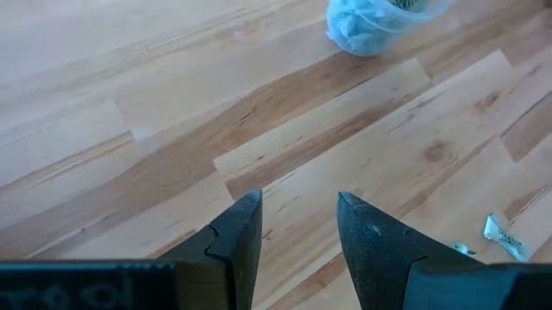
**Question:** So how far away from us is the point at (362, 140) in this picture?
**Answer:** Approximately 29.5 cm.

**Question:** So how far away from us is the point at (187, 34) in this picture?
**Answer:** Approximately 27.3 cm.

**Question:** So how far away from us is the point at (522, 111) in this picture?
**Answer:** Approximately 37.0 cm.

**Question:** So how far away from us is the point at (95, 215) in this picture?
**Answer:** Approximately 21.6 cm.

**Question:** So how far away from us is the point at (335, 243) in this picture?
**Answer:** Approximately 26.0 cm.

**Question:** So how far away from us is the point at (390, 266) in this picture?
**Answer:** Approximately 6.7 cm.

